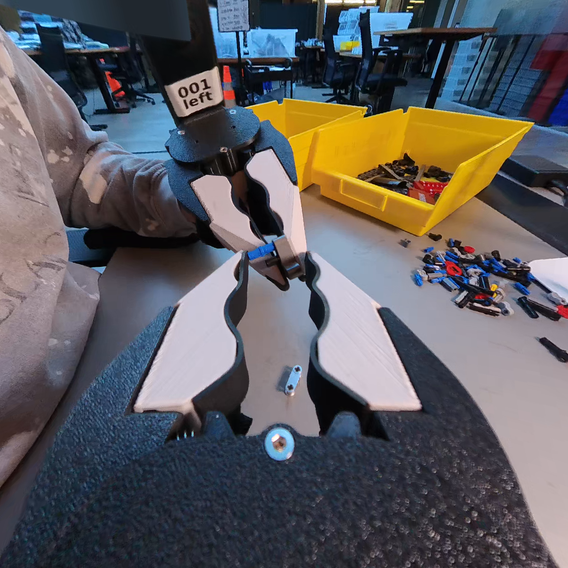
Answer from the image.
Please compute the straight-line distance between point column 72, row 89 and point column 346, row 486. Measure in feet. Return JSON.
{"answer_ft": 13.6}
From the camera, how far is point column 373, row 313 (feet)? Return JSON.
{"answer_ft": 0.3}
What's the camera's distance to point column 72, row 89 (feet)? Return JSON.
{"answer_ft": 8.9}
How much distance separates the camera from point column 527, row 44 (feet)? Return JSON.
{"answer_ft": 11.8}
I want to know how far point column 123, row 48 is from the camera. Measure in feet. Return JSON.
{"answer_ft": 11.8}
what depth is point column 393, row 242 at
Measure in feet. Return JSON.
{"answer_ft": 1.1}
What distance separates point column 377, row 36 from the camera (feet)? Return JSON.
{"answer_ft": 9.9}
